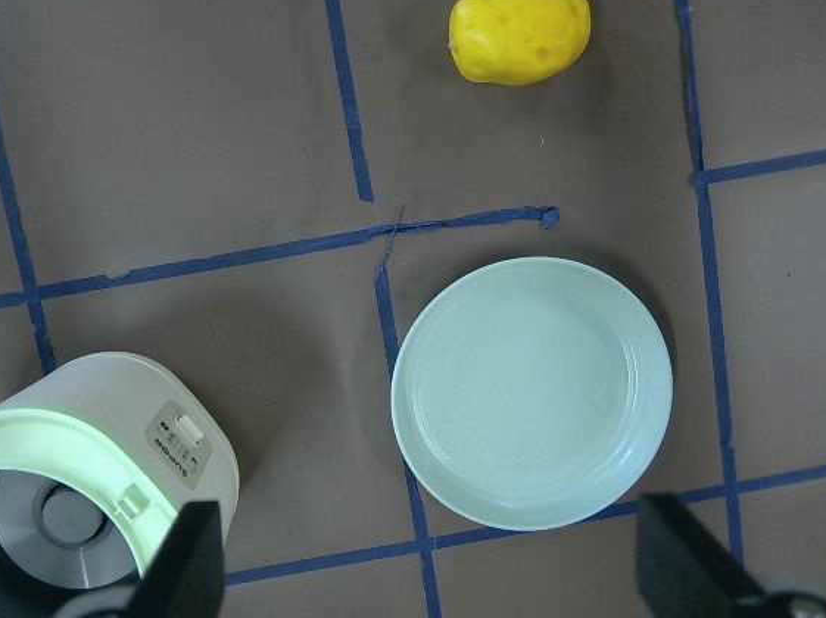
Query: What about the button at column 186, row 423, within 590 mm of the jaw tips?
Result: yes
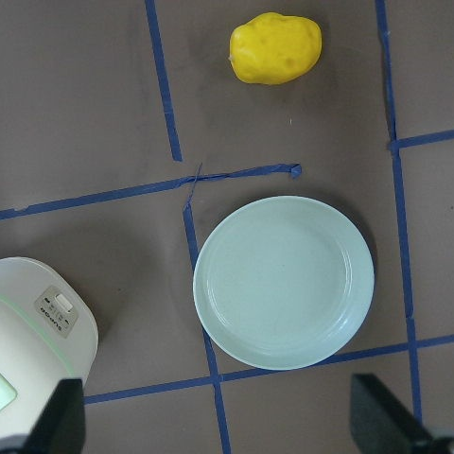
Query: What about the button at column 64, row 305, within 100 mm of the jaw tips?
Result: no
